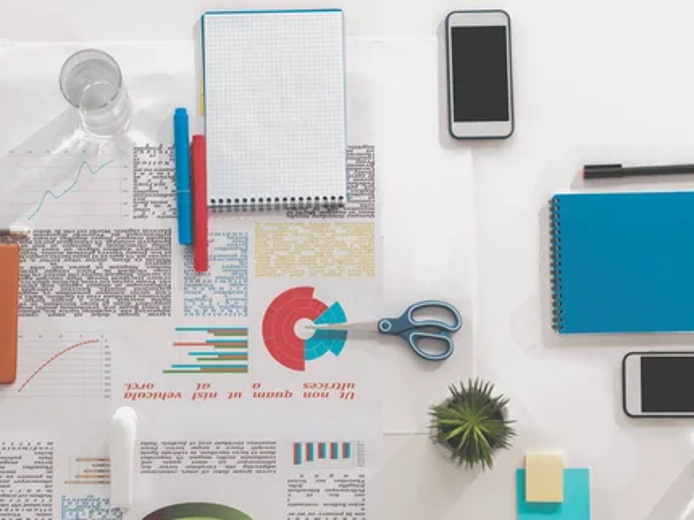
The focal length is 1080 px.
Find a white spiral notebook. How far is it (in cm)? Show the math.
Location: (275, 109)
Edge pixels: (271, 12), (276, 207)
Apparent size = sqrt((276 - 271)**2 + (207 - 12)**2) = 195 px
Physical size ~ 20.8 cm
Depth = focal length * physical size / apparent size = 1080 * 20.8 / 195 = 115.2 cm
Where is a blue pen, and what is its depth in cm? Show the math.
Location: (183, 175)
Edge pixels: (179, 109), (184, 243)
Apparent size = sqrt((184 - 179)**2 + (243 - 109)**2) = 134 px
Physical size ~ 14.2 cm
Depth = focal length * physical size / apparent size = 1080 * 14.2 / 134 = 114.4 cm
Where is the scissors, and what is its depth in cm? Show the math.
Location: (417, 328)
Edge pixels: (313, 325), (457, 330)
Apparent size = sqrt((457 - 313)**2 + (330 - 325)**2) = 144 px
Physical size ~ 15.3 cm
Depth = focal length * physical size / apparent size = 1080 * 15.3 / 144 = 114.8 cm
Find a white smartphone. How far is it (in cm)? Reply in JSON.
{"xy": [689, 385], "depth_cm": 114.5}
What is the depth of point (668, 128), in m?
1.16
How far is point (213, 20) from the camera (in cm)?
114.9
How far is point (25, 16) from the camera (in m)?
1.16
